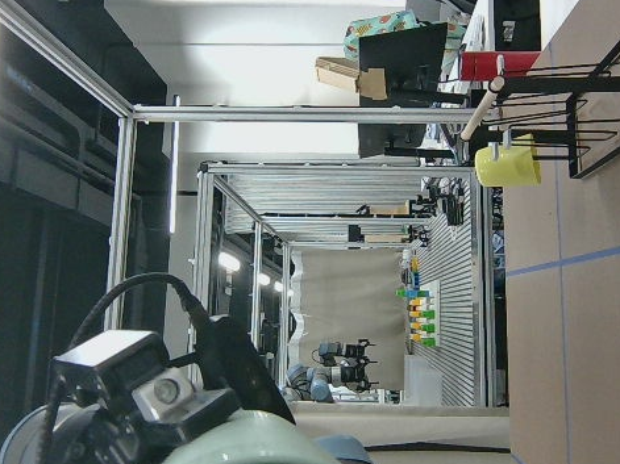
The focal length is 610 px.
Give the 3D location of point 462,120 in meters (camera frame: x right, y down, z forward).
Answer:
(0.369, -0.271, 1.444)

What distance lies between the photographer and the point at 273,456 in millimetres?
175

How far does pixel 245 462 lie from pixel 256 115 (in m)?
1.385

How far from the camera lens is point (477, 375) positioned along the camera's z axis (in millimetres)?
2029

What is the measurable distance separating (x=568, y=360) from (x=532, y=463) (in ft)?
1.084

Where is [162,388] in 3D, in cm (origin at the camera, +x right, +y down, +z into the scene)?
(-5.5, 5.9, 23.5)

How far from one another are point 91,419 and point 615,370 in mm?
717

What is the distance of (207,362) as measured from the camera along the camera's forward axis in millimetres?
369

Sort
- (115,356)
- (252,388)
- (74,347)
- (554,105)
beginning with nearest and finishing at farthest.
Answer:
(115,356), (74,347), (252,388), (554,105)

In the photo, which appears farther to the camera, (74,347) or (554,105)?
(554,105)

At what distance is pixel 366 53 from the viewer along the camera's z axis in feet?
7.231

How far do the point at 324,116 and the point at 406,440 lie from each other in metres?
1.091

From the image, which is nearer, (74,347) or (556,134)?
(74,347)

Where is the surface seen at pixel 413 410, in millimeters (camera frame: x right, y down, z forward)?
(346, 594, 2026)

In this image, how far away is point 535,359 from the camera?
1.173m

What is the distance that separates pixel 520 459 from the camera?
4.240 feet

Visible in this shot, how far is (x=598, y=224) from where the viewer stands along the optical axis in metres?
0.850

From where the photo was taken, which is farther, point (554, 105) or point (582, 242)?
point (554, 105)

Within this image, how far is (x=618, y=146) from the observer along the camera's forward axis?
2.468 feet

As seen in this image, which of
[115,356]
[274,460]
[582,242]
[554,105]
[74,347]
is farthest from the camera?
[554,105]

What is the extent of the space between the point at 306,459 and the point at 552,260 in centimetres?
98.8

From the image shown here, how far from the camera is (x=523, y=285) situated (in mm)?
1260

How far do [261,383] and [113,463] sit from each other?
0.117 m
